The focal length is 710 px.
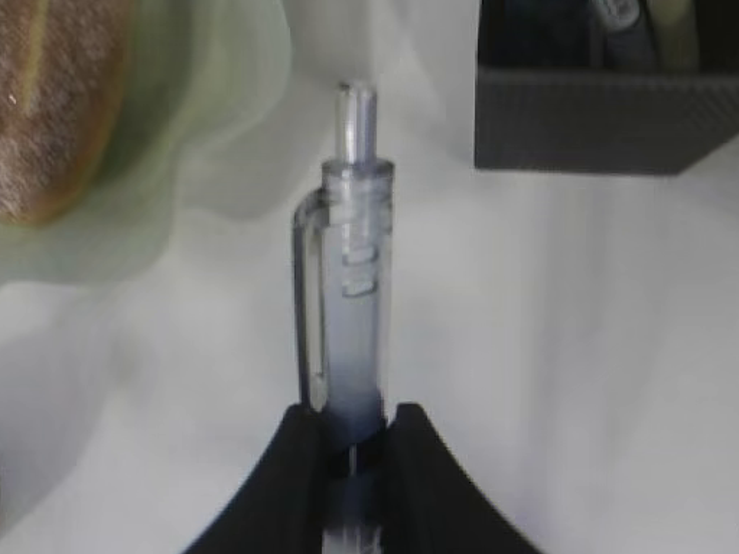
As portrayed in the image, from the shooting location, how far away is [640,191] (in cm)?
25.6

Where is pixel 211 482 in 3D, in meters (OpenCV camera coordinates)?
(-0.062, 0.081, 0.277)

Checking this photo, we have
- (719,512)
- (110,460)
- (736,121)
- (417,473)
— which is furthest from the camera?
(110,460)

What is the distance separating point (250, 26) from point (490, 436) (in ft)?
0.555

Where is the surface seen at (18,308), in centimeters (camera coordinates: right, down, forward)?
(-14.5, 1.3, 29.2)

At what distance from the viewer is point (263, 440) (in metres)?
0.274

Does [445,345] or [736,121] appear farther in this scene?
[445,345]

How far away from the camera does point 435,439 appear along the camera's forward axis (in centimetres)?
10.3

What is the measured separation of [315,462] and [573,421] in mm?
181

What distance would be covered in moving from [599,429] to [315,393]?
172mm

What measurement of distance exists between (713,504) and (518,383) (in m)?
0.076

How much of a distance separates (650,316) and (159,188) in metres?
0.184

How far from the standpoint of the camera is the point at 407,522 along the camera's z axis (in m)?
0.087

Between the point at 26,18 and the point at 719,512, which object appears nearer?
the point at 26,18

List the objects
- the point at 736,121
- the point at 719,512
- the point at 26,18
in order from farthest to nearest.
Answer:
1. the point at 719,512
2. the point at 26,18
3. the point at 736,121

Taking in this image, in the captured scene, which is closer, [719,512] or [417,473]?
[417,473]

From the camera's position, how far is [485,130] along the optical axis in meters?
0.206

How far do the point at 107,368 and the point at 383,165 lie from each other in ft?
0.716

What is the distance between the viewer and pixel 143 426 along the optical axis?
0.282 m

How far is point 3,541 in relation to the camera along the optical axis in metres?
0.291

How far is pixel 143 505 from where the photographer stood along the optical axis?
11.08 inches

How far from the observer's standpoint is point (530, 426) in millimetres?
258

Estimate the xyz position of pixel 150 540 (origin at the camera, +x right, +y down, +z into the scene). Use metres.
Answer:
(-0.087, 0.104, 0.281)
